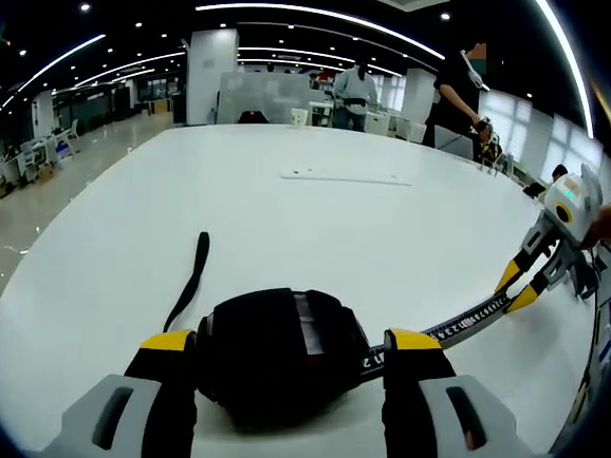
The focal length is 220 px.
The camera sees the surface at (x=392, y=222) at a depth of 32.8 cm.
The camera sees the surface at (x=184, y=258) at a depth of 21.7 cm.
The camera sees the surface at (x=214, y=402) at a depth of 10.8 cm.
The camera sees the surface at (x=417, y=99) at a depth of 471.9 cm.
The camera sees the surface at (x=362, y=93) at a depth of 235.6 cm.
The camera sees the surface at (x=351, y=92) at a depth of 238.3 cm.
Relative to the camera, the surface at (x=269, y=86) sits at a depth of 90.6 cm.
